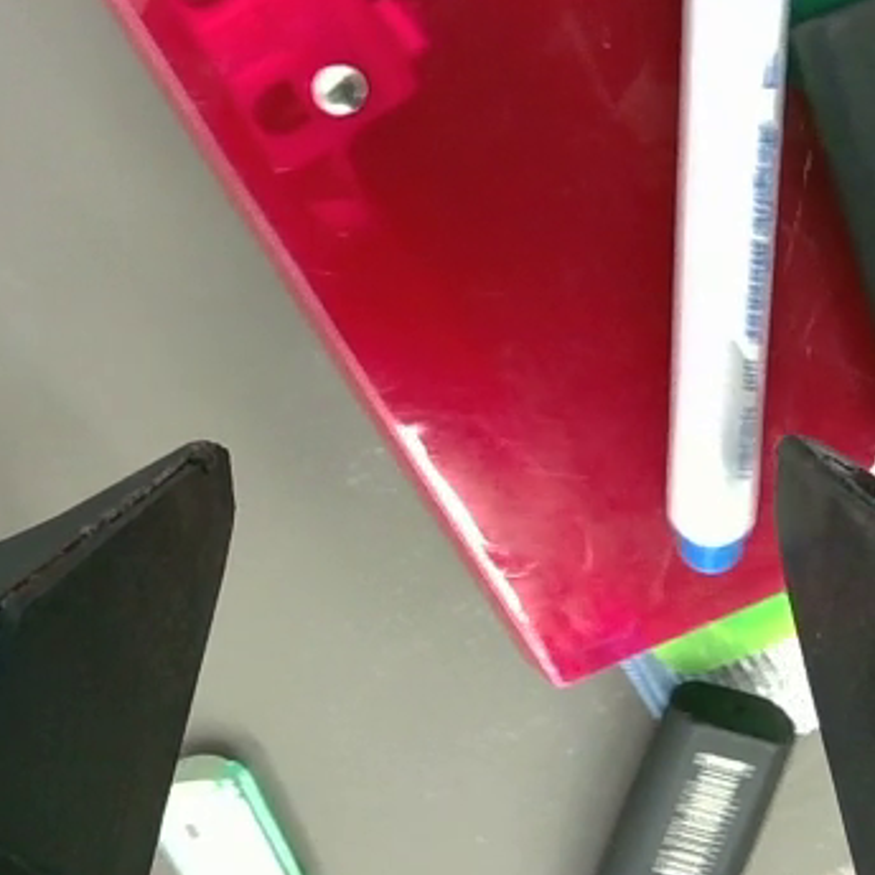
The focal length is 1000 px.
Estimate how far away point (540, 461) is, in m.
0.174
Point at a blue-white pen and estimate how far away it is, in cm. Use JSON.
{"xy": [728, 232], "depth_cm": 13.9}
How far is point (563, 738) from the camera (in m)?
0.207
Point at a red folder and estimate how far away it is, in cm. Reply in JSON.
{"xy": [479, 232], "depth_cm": 16.2}
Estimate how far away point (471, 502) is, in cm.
17.8
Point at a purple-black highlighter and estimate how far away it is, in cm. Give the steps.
Position in the image: (680, 815)
Opposite edges: (623, 801), (748, 853)
Size in the image = sqrt((748 - 623)**2 + (853 - 801)**2) = 135 px
Real size ~ 2.4 cm
Depth = focal length * real size / size in the image = 1000 * 2.4 / 135 = 17.8 cm
